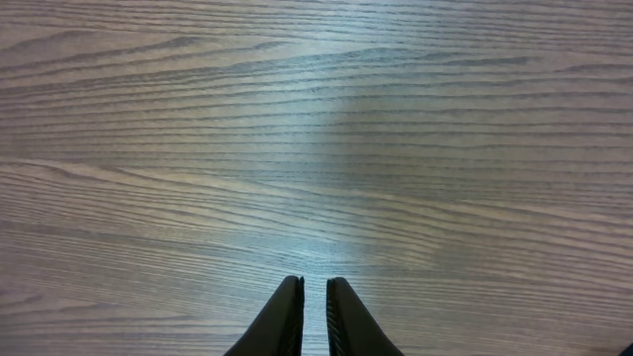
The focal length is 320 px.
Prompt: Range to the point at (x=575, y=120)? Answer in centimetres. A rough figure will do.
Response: Around 25 centimetres.

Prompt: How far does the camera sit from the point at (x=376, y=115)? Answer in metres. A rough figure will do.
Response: About 0.26 metres from the camera.

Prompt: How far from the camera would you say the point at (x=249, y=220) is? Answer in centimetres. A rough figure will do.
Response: About 31 centimetres.

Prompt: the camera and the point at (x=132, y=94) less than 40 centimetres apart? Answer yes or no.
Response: yes

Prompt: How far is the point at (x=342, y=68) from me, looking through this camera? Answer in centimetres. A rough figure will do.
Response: The depth is 26 centimetres.

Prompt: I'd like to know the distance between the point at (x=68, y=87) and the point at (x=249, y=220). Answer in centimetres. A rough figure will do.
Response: The distance is about 20 centimetres.

